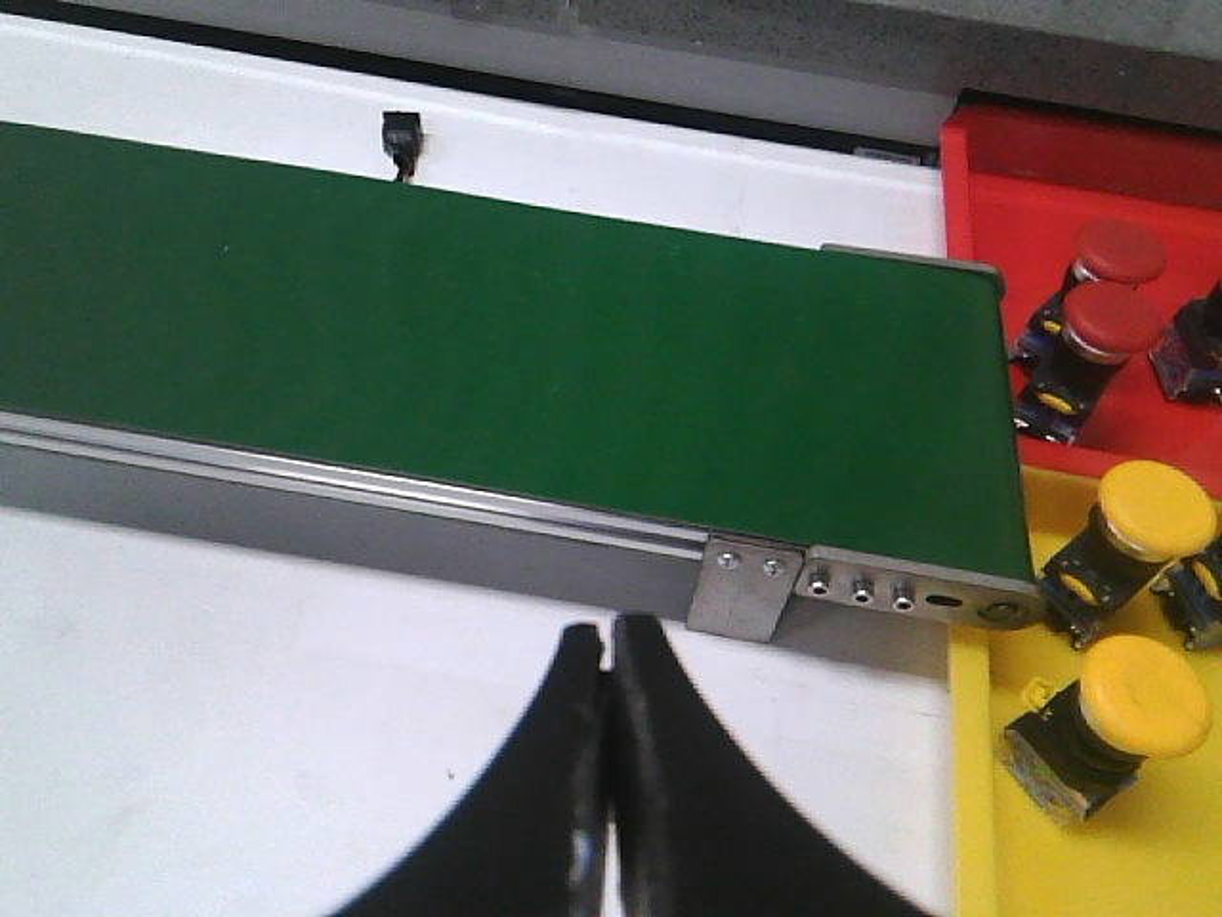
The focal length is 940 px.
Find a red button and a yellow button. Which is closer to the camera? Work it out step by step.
Red button: pixel (1117, 249), depth ≈ 40.3 cm
Yellow button: pixel (1142, 698), depth ≈ 28.0 cm
Depths: 28.0 < 40.3
Closer to the camera: yellow button
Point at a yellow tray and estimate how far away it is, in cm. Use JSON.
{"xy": [1142, 858], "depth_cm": 32.7}
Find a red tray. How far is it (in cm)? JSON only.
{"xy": [1028, 176], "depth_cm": 54.5}
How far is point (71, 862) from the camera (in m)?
0.31
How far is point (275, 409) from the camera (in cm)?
33.6
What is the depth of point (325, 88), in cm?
56.8
